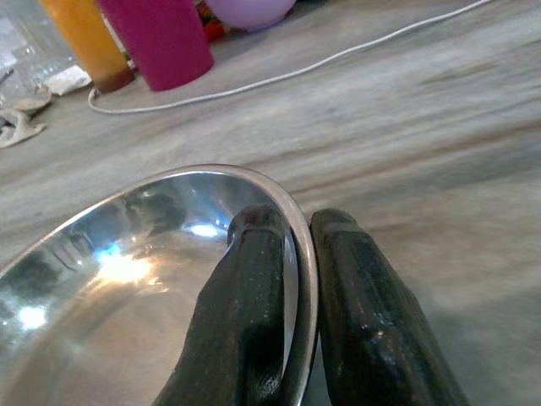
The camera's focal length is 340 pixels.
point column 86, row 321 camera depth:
6.0 inches.
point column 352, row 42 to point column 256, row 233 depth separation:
7.7 inches.
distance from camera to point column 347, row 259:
2.8 inches.
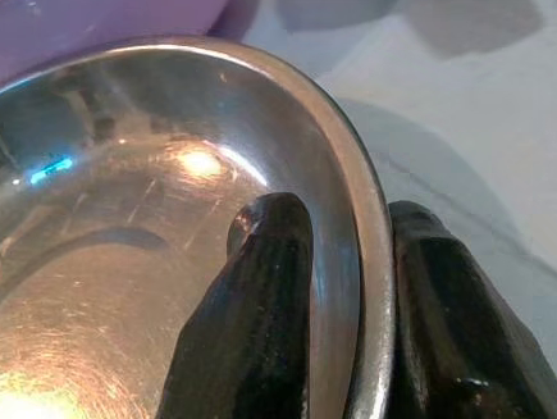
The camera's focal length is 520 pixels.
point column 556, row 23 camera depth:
5.4 inches.
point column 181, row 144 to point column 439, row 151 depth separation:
1.0 inches.
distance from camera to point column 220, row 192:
5.8 inches.
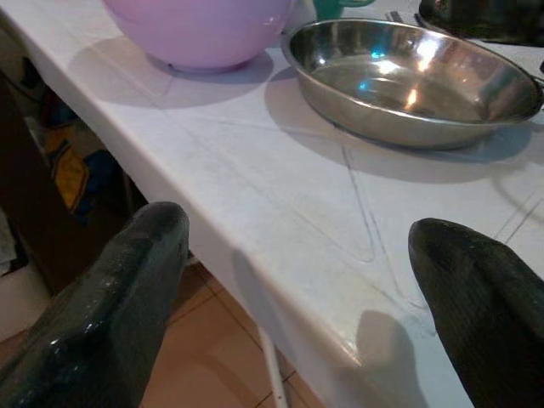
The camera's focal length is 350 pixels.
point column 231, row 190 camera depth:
6.6 inches.
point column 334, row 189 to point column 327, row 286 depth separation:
1.7 inches.
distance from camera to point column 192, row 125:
8.1 inches.
